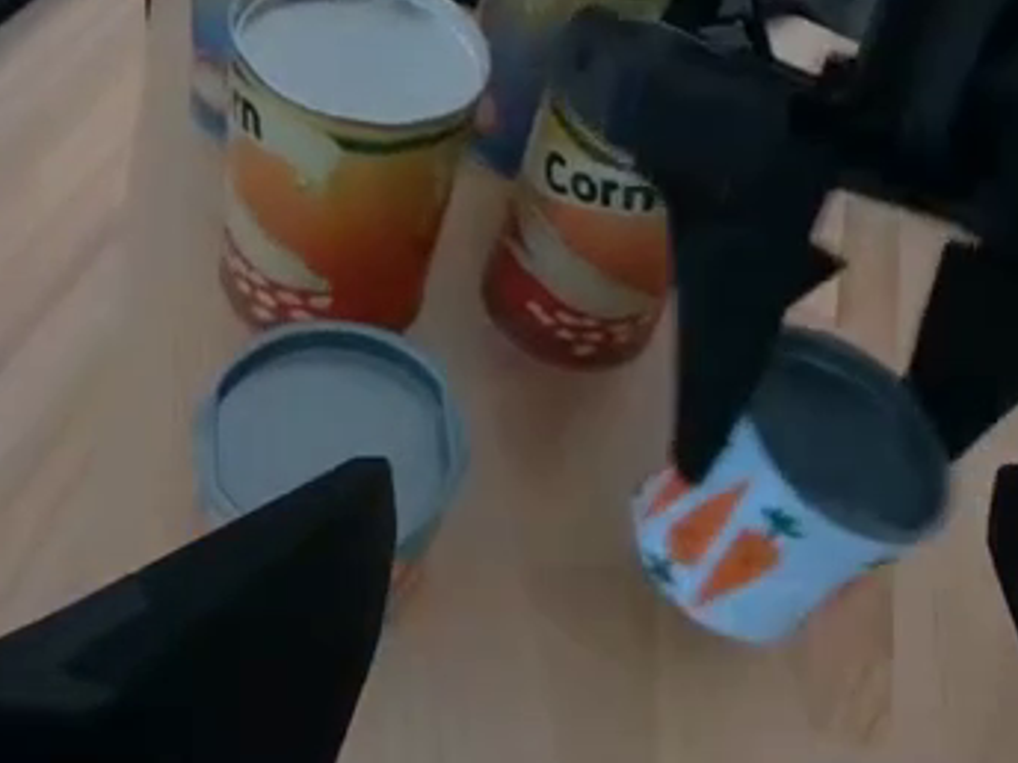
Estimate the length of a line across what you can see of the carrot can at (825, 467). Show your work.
Actual span ≈ 8.3 cm
Edge pixels: (691, 616), (901, 384)
Span in pixels = sqrt((901 - 691)^2 + (616 - 384)^2) = 313 px
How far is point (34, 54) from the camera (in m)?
0.548
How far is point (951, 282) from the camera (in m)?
0.261
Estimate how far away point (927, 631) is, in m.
0.501
